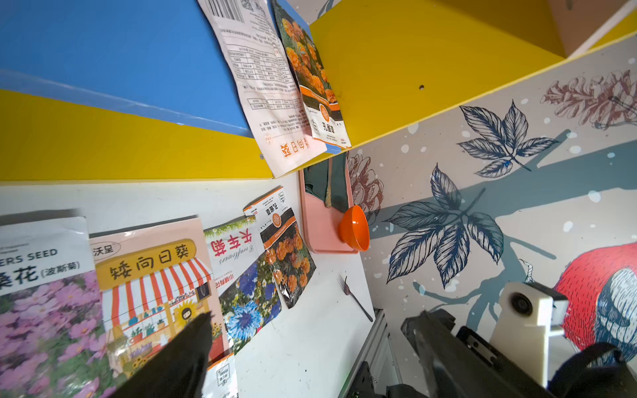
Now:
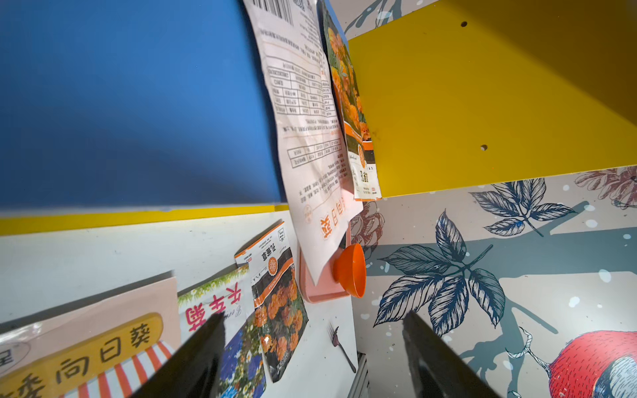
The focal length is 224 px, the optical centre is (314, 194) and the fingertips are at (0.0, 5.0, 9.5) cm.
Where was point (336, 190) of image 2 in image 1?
[297, 132]
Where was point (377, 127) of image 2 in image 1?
[341, 90]
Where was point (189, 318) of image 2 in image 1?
[214, 248]
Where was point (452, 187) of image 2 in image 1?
[406, 124]
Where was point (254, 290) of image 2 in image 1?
[262, 236]
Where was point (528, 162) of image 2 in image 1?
[458, 89]
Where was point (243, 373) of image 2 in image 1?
[261, 294]
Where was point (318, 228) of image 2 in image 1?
[278, 150]
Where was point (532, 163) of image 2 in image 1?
[461, 89]
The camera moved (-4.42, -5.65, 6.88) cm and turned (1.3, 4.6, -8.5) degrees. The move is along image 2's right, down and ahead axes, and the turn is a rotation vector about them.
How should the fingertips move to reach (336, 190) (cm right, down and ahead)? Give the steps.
Match in image 1: (297, 132)
Lens distortion: small, but non-square pixels can throw off triangulation
Estimated depth ~ 15.6 cm
Right of the camera = (x - centre x) * depth / focal length = (336 - 314) * 15.6 / 224 = 1.5 cm
Down from the camera = (y - centre y) * depth / focal length = (190 - 194) * 15.6 / 224 = -0.3 cm
From the fingertips = (right, down, depth) - fingertips = (1.5, -0.3, 15.6) - (0.0, 5.0, 9.5) = (1.5, -5.3, 6.1) cm
Is that point where the fingertips would close? no
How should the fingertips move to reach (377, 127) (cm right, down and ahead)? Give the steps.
Match in image 1: (341, 90)
Lens distortion: small
With the camera's turn undone = (341, 90) rotated by (-1.3, -4.6, 8.5) degrees = (337, 101)
Parallax in x = 337 - 377 = -40 px
Pixels from centre = 337 - 314 = 23 px
Depth = (focal length * move right - pixels from centre * move ahead) / parallax = (224 * (-4.42) - 23 * 6.88) / (-40) = (-990.08 - 158.24) / (-40) = -1148.32 / (-40) = 28.7 cm
Right of the camera ~ 8.1 cm
Down from the camera ~ -8.1 cm
From the fingertips = (right, down, depth) - fingertips = (8.1, -8.1, 28.7) - (0.0, 5.0, 9.5) = (8.1, -13.1, 19.2) cm
Is that point where the fingertips would close? no
